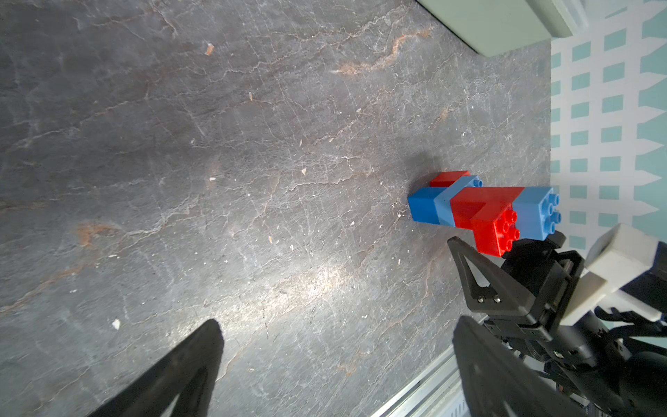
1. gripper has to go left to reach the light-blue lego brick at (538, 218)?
No.
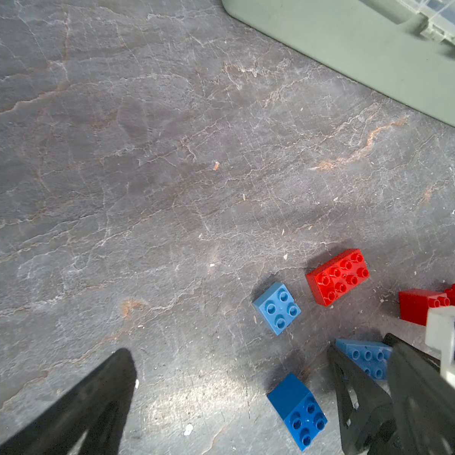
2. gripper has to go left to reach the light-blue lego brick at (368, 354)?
No.
